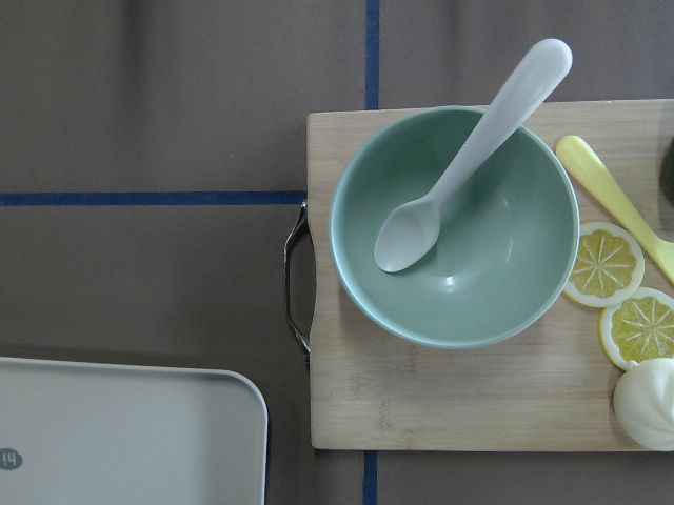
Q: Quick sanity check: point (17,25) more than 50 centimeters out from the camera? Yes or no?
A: No.
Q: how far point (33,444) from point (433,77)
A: 41 centimeters.
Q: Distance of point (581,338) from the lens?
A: 33 centimeters.
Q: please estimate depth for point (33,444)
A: 37 centimeters.
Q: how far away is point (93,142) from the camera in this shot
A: 38 centimeters.
